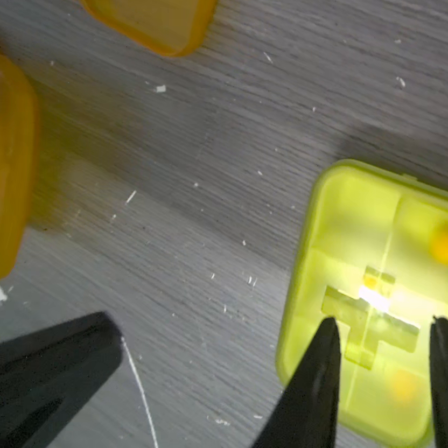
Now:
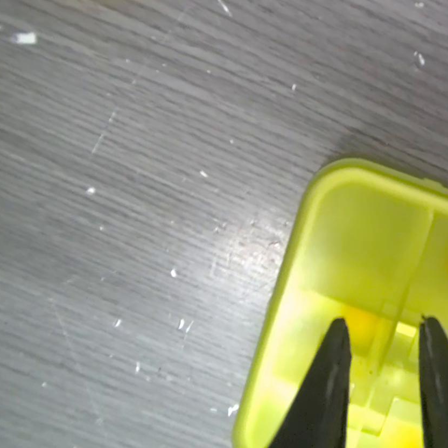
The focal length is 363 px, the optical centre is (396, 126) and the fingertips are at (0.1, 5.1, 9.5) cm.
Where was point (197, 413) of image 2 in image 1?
[262, 347]
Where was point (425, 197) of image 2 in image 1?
[402, 189]
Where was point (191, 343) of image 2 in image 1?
[256, 294]
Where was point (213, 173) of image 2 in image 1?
[265, 172]
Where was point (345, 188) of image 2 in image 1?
[342, 181]
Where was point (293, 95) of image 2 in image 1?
[313, 115]
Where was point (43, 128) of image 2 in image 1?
[170, 144]
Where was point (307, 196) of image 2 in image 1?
[315, 187]
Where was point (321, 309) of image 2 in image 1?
[332, 270]
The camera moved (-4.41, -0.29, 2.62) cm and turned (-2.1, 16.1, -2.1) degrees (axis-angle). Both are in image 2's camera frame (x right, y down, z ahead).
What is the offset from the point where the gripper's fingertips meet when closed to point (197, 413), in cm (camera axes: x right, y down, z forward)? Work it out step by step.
Same point in image 1: (262, 347)
Lens distortion: small
With the camera's turn undone = (262, 347) rotated by (2.1, -16.1, 2.1) degrees = (124, 356)
Shift in x = 124 - 197 = -73 px
Pixels from centre = 124 - 396 = -272 px
Depth = (focal length * move right - pixels from centre * move ahead) / shift = (363 * (-4.41) - (-272) * 2.62) / (-73) = (-1600.83 - (-712.64)) / (-73) = -888.19 / (-73) = 12.2 cm
Right of the camera ≈ -6.7 cm
Down from the camera ≈ 9.0 cm
Offset = (right, down, depth) - fingertips = (-6.7, 9.0, 12.2) - (0.1, 5.1, 9.5) = (-6.8, 3.9, 2.7) cm
Between the fingers? no
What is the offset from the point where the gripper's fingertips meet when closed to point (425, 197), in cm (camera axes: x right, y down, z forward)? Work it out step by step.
Same point in image 1: (402, 189)
Lens distortion: small
With the camera's turn undone = (402, 189) rotated by (2.1, -16.1, 2.1) degrees = (296, 176)
Shift in x = 296 - 425 = -129 px
Pixels from centre = 296 - 396 = -100 px
Depth = (focal length * move right - pixels from centre * move ahead) / shift = (363 * (-4.41) - (-100) * 2.62) / (-129) = (-1600.83 - (-262)) / (-129) = -1338.83 / (-129) = 10.4 cm
Right of the camera = (x - centre x) * depth / focal length = (425 - 396) * 10.4 / 363 = 0.8 cm
Down from the camera = (y - centre y) * depth / focal length = (197 - 126) * 10.4 / 363 = 2.0 cm
Offset = (right, down, depth) - fingertips = (0.8, 2.0, 10.4) - (0.1, 5.1, 9.5) = (0.7, -3.1, 0.9) cm
Between the fingers? no
